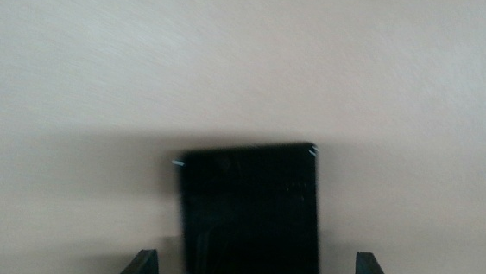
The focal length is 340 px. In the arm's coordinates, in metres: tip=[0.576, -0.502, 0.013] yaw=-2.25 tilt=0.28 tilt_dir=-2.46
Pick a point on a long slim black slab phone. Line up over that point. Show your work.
Long slim black slab phone: at (250, 237)
Where the gripper would land: (256, 256)
Offset right in the image ≈ -0.003 m
Offset up in the image ≈ 0.010 m
Image right, in the arm's axes = (cos(yaw), sin(yaw)) = (cos(-2.25), sin(-2.25)) = (-0.628, -0.778)
Image up, in the arm's axes = (-sin(yaw), cos(yaw)) = (0.778, -0.628)
Move = offset right × image right + offset up × image up = -0.003 × (-0.628, -0.778) + 0.010 × (0.778, -0.628) = (0.010, -0.004) m
Target = tip + move = (0.576, -0.502) + (0.010, -0.004) = (0.586, -0.506) m
Length of the move = √(0.010² + (-0.004)²) = 0.011 m
Already lined up (within 0.02 m)? 0.011 < 0.02, so yes
